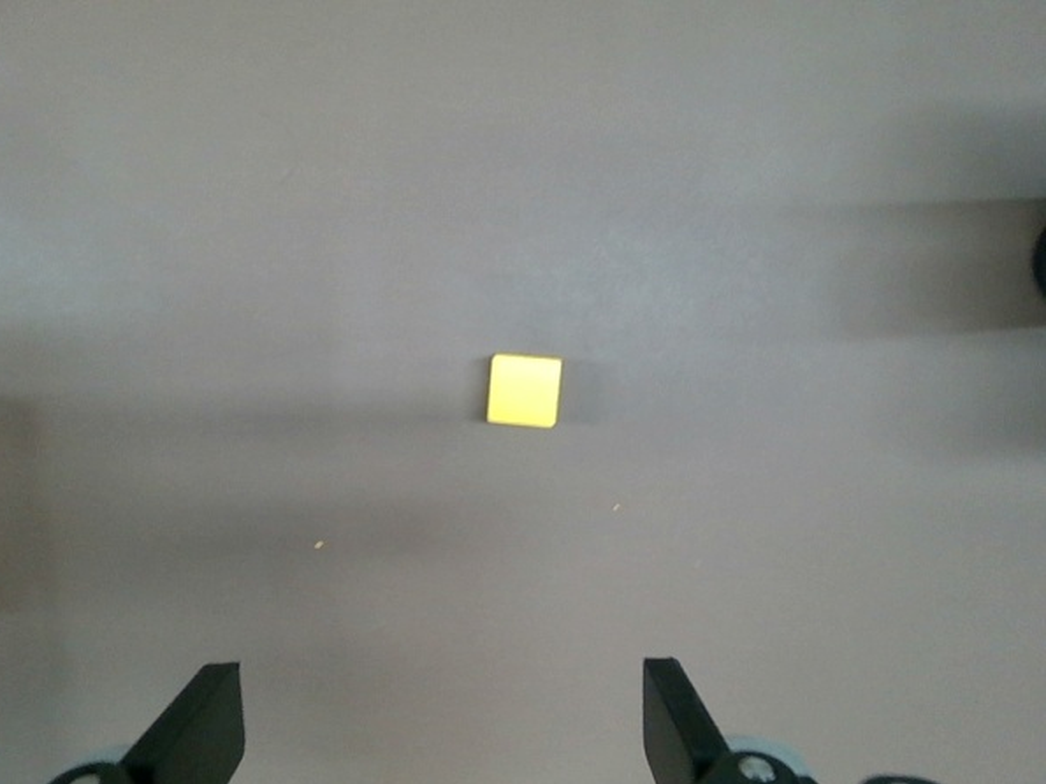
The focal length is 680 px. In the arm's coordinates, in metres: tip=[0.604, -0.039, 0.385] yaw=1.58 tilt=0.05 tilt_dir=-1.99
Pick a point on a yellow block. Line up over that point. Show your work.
Yellow block: pixel (524, 389)
Where the gripper would land: (493, 453)
Offset right in the image ≈ 0.024 m
Offset up in the image ≈ 0.054 m
Image right, in the arm's axes = (cos(yaw), sin(yaw)) = (cos(1.58), sin(1.58)) = (-0.009, 1.000)
Image up, in the arm's axes = (-sin(yaw), cos(yaw)) = (-1.000, -0.009)
Move = offset right × image right + offset up × image up = 0.024 × (-0.009, 1.000) + 0.054 × (-1.000, -0.009) = (-0.054, 0.024) m
Target = tip + move = (0.604, -0.039) + (-0.054, 0.024) = (0.550, -0.015) m
Distance to move = √((-0.054)² + 0.024²) = 0.059 m
Lined up before the move (within 0.02 m)? 0.059 ≥ 0.02, so no
